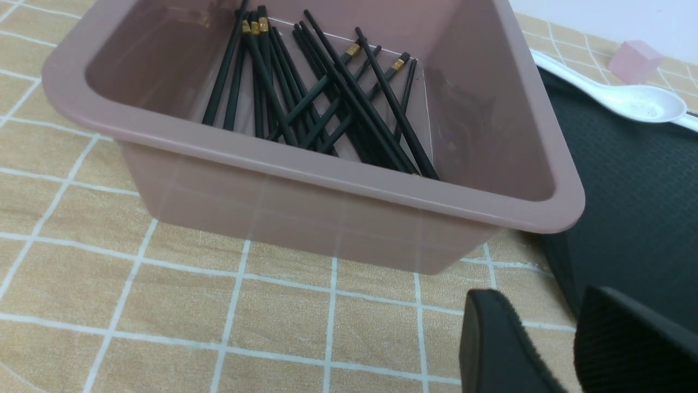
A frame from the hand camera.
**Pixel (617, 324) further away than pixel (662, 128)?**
No.

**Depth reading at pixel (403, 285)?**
As far as I can tell, pixel (403, 285) is 0.271 meters from the camera.

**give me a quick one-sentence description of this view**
A pinkish plastic bin holding a bunch of thin black sticks sits on a tan surface with a white grid pattern, with a white spoon on a black object to the right and dark gripper fingers at the bottom.

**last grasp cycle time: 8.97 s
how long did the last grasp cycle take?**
The last grasp cycle took 8.97 s.

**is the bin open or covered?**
It's open at the top, with no lid on.

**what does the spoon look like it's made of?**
It looks like white plastic.

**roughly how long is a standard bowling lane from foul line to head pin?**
60 feet, about 18.3 m

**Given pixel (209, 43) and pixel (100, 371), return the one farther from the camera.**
Of the two, pixel (209, 43) and pixel (100, 371), the farther is pixel (209, 43).

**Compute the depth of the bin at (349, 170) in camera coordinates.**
The image puts the bin at (349, 170) at a depth of 0.184 meters.

